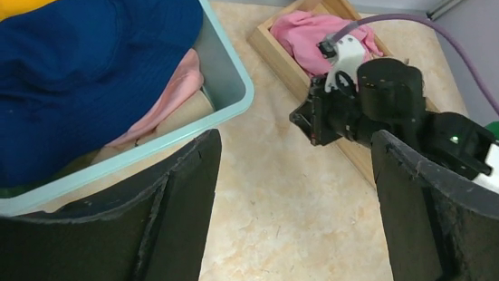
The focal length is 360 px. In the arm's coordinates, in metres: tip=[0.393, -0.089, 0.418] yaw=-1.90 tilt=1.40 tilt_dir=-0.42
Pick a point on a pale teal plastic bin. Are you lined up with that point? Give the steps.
Pale teal plastic bin: pixel (228, 86)
Spot straight below the gripper: (165, 239)
Error right in the picture ~ 0.035 m
Error up in the picture ~ 0.181 m
Picture right, in the arm's axes = (cos(yaw), sin(yaw)) = (cos(-1.90), sin(-1.90)) = (-0.323, -0.946)
Picture up, in the arm's axes = (-sin(yaw), cos(yaw)) = (0.946, -0.323)
Move = error right * picture right + error up * picture up = 0.035 * (-0.323, -0.946) + 0.181 * (0.946, -0.323) = (0.160, -0.092) m
Goal = tip + move = (0.393, -0.089) + (0.160, -0.092) = (0.553, -0.181) m
Distance to move = sqrt(0.160**2 + (-0.092)**2) = 0.185 m
Lined up (within 0.02 m)? 0.185 >= 0.02, so no
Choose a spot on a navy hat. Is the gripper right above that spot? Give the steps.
Navy hat: pixel (89, 59)
Spot straight below the gripper: (165, 239)
Error right in the picture ~ -0.120 m
Error up in the picture ~ 0.137 m
Picture right, in the arm's axes = (cos(yaw), sin(yaw)) = (cos(-1.90), sin(-1.90)) = (-0.323, -0.946)
Picture up, in the arm's axes = (-sin(yaw), cos(yaw)) = (0.946, -0.323)
Move = error right * picture right + error up * picture up = -0.120 * (-0.323, -0.946) + 0.137 * (0.946, -0.323) = (0.168, 0.069) m
Goal = tip + move = (0.393, -0.089) + (0.168, 0.069) = (0.561, -0.020) m
Distance to move = sqrt(0.168**2 + 0.069**2) = 0.182 m
Lined up (within 0.02 m)? 0.182 >= 0.02, so no
